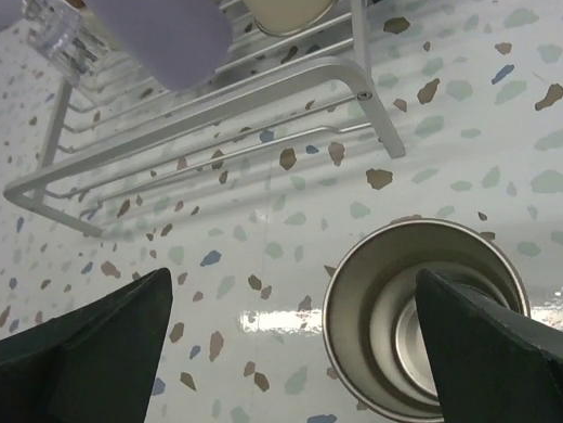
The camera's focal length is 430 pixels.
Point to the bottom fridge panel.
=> not in the image
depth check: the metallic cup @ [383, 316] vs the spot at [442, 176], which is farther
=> the spot at [442, 176]
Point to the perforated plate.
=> not in this picture
